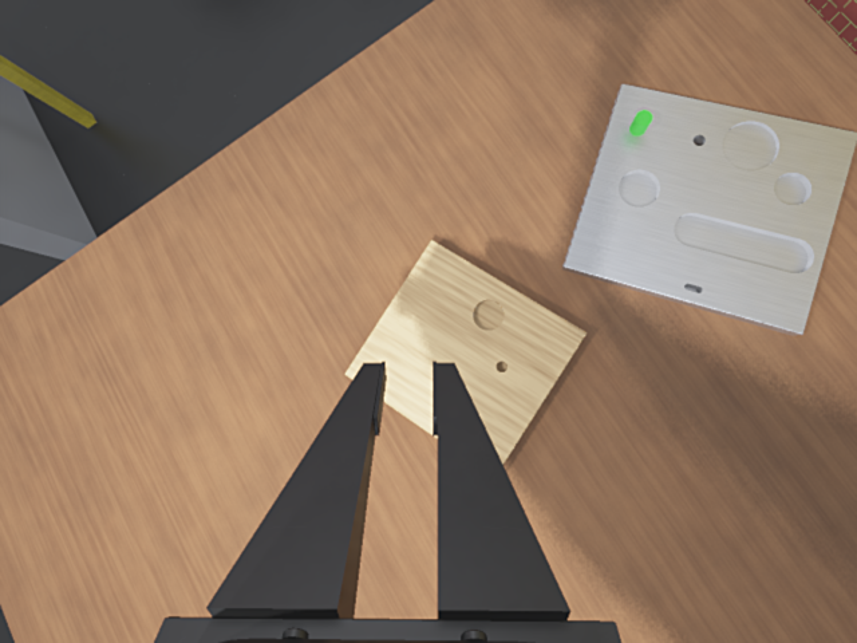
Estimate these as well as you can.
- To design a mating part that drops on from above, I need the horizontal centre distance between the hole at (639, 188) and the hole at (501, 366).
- 15.6 cm
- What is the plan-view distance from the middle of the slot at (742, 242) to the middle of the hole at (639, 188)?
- 7.5 cm
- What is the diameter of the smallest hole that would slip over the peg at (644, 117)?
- 1.1 cm
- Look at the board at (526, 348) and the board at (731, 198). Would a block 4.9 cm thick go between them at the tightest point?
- no
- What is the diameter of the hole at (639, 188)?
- 2.7 cm
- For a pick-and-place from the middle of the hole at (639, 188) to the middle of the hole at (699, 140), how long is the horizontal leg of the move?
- 5.2 cm
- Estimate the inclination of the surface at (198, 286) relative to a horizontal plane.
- 0 deg
